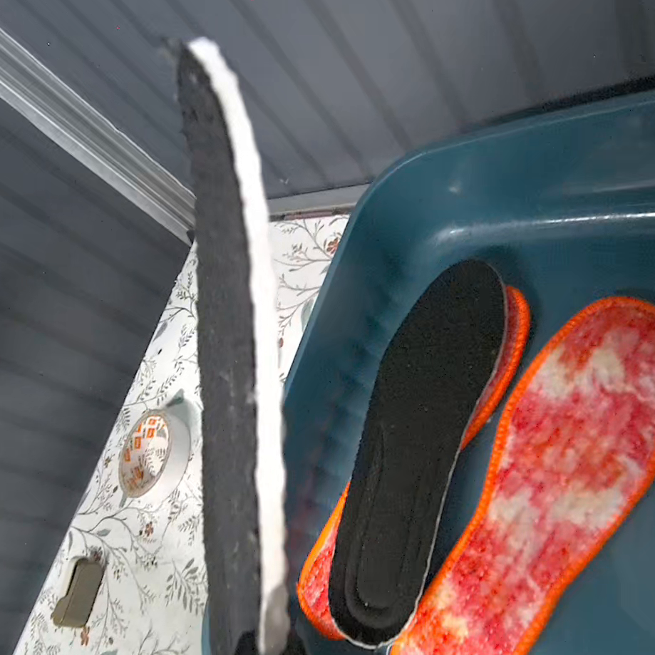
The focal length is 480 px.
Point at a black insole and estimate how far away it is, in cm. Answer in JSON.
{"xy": [436, 367], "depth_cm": 30.7}
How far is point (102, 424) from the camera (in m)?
0.684
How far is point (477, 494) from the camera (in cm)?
27.9
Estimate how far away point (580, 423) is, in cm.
24.9
